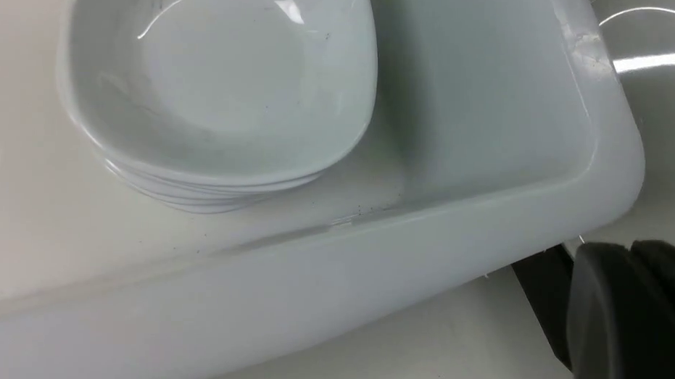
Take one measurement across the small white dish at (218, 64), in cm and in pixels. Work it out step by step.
Real size ≈ 12.2 cm
Opposite edges: (62, 29), (376, 61)
Size in pixels = √((376 − 62)² + (61 − 29)²) = 316 px
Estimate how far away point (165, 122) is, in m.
0.263
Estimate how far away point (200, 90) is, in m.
0.277
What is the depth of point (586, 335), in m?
0.108
